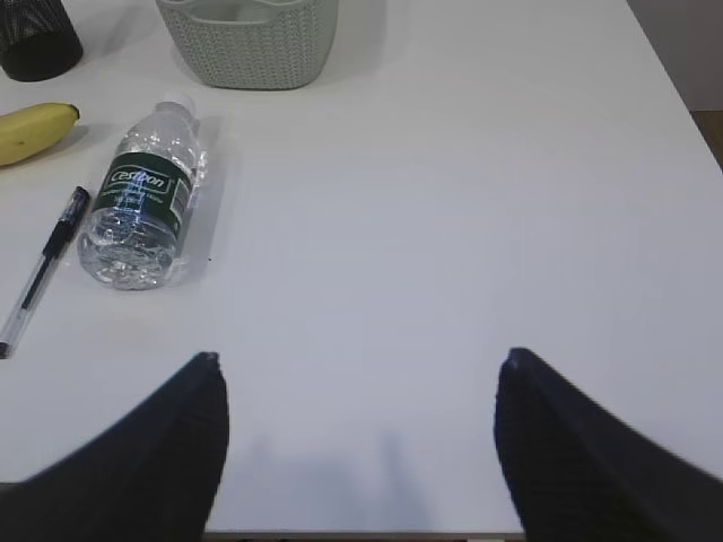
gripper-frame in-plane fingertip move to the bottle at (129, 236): Left by 15 cm / down by 7 cm.
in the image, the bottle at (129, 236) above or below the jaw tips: Above.
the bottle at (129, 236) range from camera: 36 cm.
